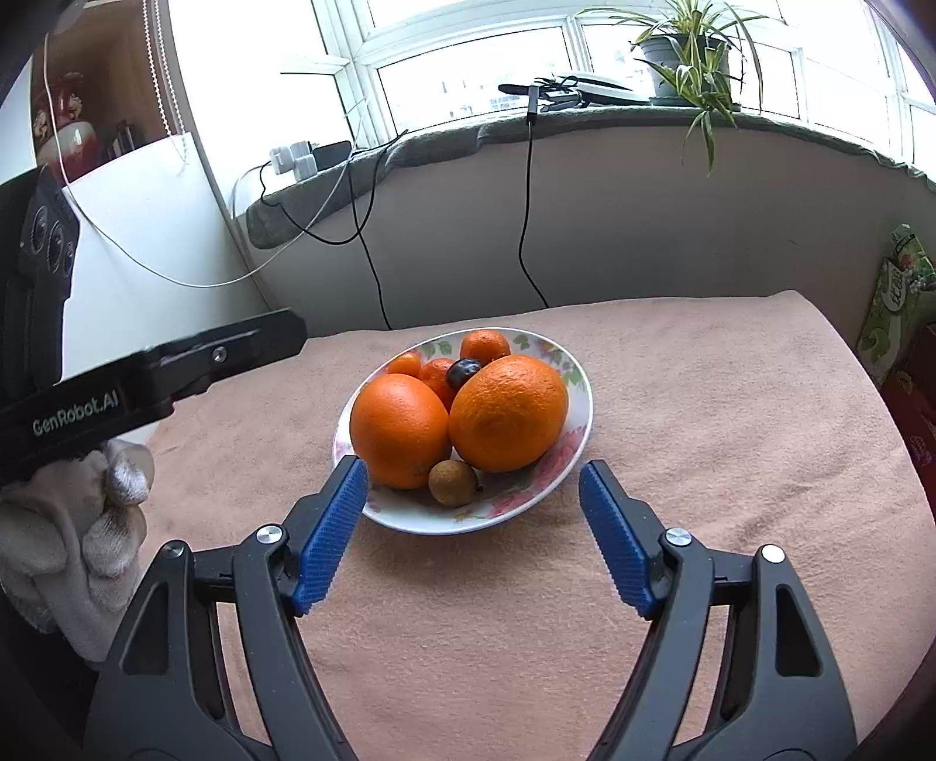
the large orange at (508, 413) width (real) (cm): 6.8
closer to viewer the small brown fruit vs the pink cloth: pink cloth
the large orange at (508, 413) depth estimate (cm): 17.5
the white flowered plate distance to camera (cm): 19.1
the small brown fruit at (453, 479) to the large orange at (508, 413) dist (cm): 4.9
